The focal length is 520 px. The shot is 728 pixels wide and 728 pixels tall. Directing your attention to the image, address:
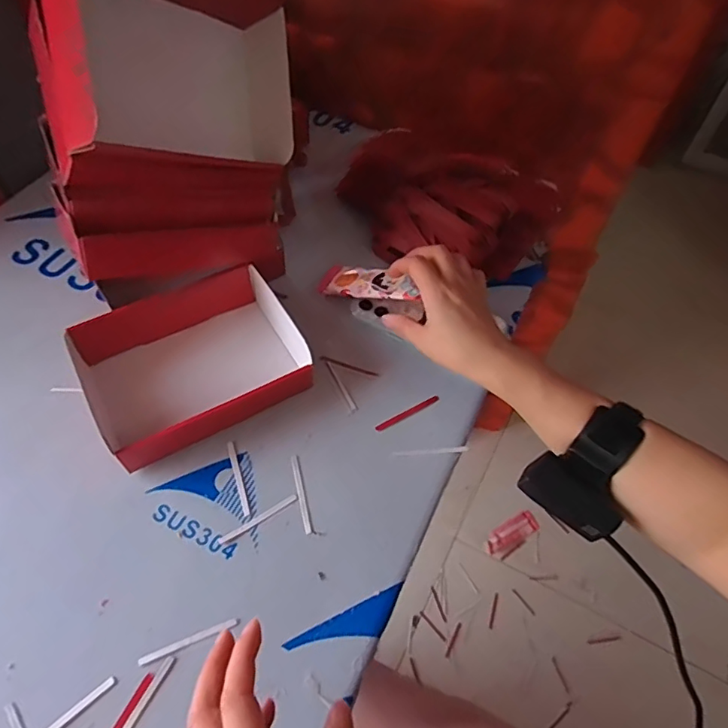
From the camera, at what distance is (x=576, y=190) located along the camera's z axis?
0.706 metres

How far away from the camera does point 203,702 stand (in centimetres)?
27.5

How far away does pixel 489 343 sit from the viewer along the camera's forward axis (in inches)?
16.37

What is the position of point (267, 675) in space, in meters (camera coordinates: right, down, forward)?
(-0.065, 0.211, 0.355)

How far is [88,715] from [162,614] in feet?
0.228

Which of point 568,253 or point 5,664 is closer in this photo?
point 5,664

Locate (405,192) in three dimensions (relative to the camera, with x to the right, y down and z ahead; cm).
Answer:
(4.4, -18.2, 55.4)

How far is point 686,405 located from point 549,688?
3.398 ft

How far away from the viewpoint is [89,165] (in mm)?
376

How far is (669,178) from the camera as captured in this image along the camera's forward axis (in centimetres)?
145.6

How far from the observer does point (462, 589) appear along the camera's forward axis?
101.4 centimetres

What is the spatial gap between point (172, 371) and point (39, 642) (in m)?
0.228

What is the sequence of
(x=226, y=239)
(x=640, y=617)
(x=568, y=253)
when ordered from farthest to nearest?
(x=640, y=617) → (x=568, y=253) → (x=226, y=239)

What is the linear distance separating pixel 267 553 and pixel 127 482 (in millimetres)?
132

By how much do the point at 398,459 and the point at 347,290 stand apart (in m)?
0.182

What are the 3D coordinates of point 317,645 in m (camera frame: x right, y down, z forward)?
(-0.032, 0.198, 0.368)

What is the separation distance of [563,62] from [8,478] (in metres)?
0.702

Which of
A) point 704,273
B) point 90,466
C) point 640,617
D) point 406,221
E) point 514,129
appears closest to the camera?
point 90,466

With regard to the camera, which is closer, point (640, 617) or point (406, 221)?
point (406, 221)

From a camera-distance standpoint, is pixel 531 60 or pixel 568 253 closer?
pixel 531 60

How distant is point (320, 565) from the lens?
0.399 m

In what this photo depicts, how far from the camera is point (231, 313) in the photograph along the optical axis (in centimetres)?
52.9

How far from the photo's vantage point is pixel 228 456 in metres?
0.442
